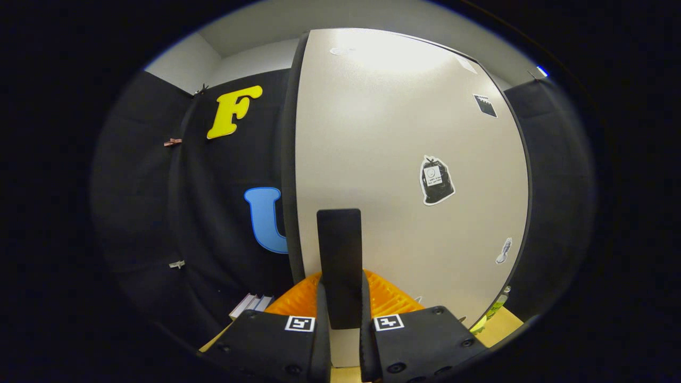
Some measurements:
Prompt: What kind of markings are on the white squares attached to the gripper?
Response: Black-and-white square tag patterns

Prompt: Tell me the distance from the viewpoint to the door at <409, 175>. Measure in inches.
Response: 6.2 inches

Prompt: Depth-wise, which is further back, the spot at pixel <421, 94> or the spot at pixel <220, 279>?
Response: The spot at pixel <220, 279>

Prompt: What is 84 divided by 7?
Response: 84 divided by 7 is 12.

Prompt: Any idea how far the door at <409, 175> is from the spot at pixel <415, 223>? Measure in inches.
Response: 2.1 inches

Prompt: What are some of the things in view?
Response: Gripper, pale panel, stickers, black cloth, coloured letters

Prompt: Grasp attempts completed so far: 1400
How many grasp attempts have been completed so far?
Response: 1400 grasp attempts have been completed so far.

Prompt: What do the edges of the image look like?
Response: Dark, with a round fisheye view

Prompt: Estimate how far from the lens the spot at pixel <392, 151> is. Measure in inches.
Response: 6.2 inches

